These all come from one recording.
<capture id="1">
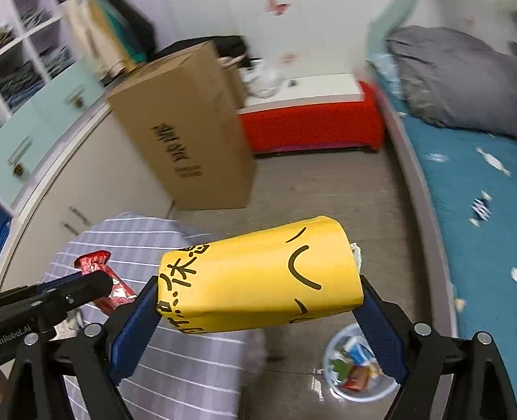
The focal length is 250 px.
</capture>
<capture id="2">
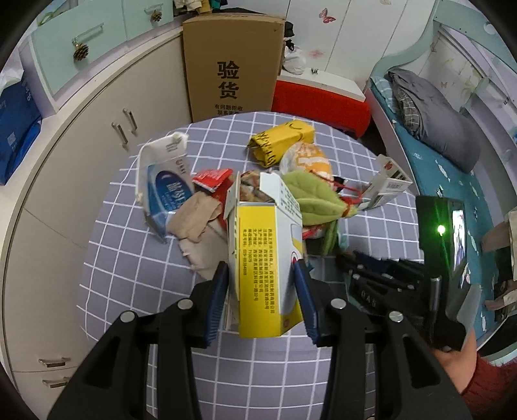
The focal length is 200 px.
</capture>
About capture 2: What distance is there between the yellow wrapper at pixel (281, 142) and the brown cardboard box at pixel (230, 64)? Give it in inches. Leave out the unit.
29.8
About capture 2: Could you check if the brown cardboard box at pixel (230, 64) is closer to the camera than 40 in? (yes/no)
Yes
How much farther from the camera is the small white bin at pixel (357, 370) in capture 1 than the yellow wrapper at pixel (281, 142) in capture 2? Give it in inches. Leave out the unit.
16.1
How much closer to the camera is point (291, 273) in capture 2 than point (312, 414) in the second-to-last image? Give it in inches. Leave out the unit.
21.7
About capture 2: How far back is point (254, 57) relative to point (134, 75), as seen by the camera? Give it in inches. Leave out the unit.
9.5
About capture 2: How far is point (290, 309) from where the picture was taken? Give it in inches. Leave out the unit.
4.1
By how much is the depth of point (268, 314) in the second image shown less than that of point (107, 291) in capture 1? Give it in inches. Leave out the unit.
1.9
